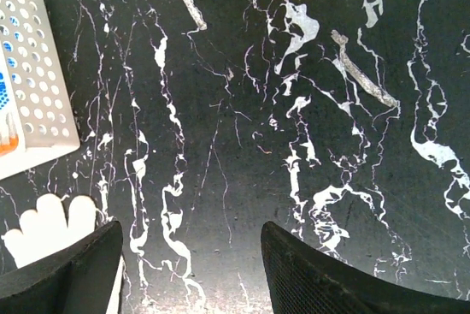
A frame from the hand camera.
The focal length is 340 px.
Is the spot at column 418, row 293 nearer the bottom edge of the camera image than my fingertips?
Yes.
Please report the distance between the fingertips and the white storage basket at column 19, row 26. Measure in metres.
It's 0.281 m.
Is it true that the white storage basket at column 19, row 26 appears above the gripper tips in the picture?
Yes.
